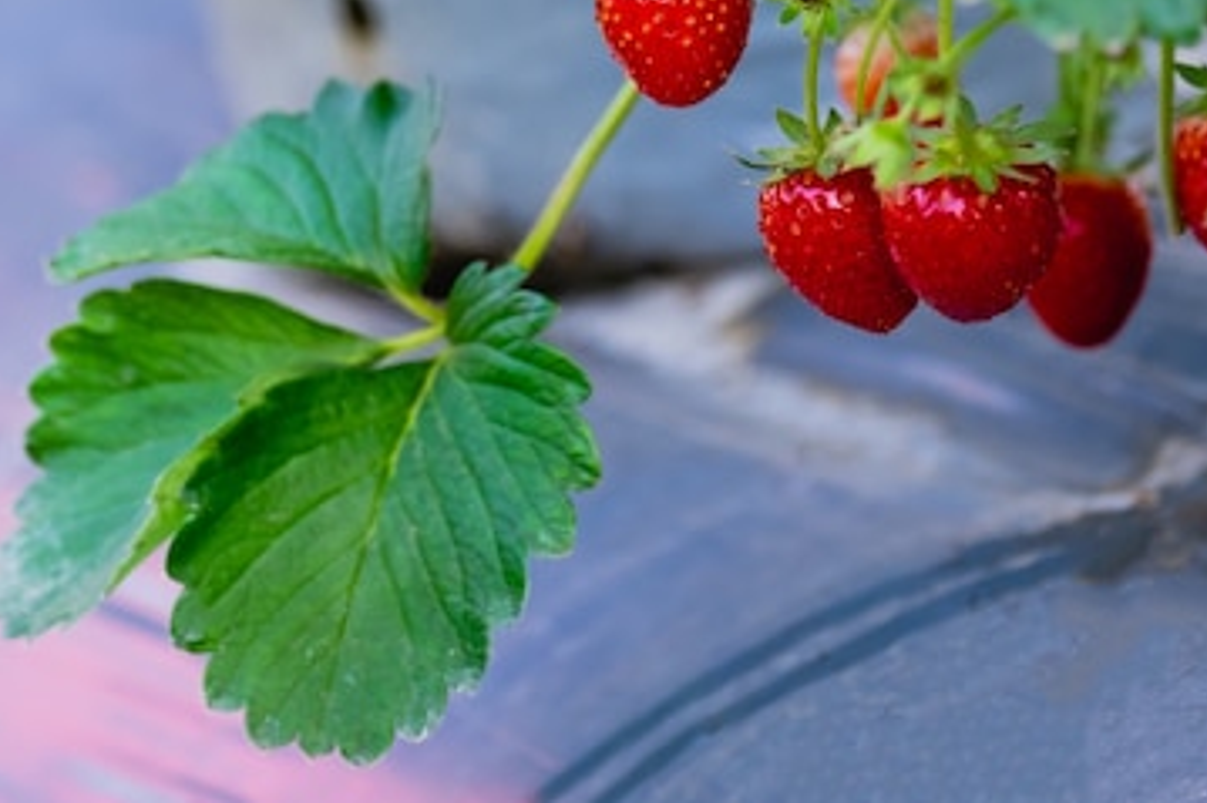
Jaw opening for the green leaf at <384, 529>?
~5.5 cm
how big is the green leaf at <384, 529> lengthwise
~8.6 cm
